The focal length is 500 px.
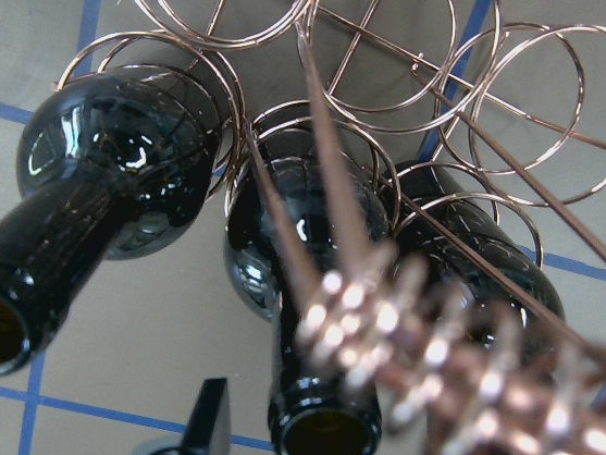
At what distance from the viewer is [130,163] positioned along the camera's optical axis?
0.574 ft

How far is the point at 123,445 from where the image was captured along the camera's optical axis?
45.4 centimetres

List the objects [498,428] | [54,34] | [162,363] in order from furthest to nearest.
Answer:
1. [162,363]
2. [54,34]
3. [498,428]

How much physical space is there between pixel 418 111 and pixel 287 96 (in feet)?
0.304

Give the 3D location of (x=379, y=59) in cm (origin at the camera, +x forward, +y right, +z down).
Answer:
(33.9, 5.2, -11.4)

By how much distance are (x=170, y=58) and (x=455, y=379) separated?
28.1 cm

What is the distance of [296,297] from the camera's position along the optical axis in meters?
0.168

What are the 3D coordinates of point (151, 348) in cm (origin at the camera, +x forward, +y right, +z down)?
(41.7, -12.5, 10.0)

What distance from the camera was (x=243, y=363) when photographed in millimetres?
428

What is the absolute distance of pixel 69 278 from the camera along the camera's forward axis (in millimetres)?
122

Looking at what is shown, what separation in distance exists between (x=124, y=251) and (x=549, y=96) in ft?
1.023

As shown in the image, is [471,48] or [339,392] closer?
[339,392]

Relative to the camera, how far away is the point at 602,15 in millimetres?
338

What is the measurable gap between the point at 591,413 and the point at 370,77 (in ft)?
0.861

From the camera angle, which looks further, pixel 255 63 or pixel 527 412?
pixel 255 63

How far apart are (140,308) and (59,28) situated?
0.698ft

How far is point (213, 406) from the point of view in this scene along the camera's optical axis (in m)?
0.131

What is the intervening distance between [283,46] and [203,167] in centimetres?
16.5

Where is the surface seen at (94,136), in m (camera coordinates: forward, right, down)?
(0.177, -0.074, -0.032)

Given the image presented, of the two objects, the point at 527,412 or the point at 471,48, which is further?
the point at 471,48

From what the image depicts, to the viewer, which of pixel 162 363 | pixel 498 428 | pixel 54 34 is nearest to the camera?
pixel 498 428

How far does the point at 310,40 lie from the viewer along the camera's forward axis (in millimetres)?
330

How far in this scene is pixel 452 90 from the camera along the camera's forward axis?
0.351 metres
